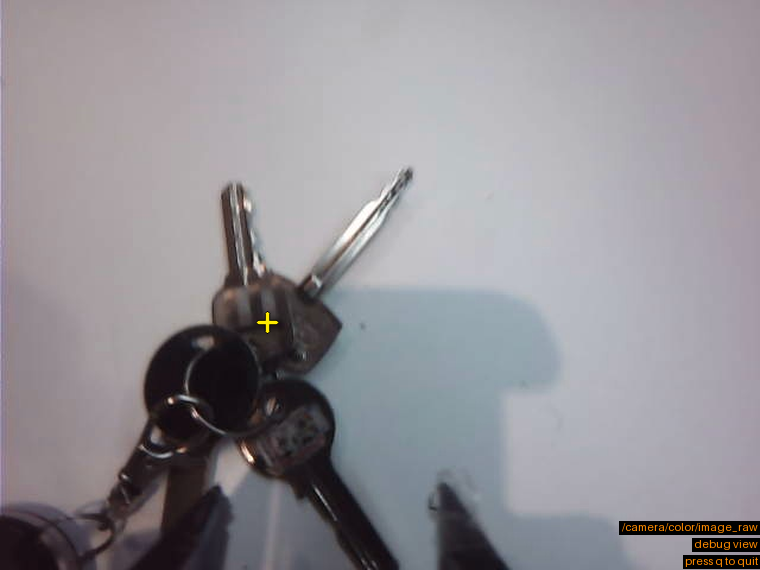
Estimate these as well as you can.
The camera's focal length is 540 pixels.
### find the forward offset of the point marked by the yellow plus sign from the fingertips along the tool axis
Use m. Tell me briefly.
0.043 m or so.

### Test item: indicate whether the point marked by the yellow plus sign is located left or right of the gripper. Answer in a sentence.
The answer is left.

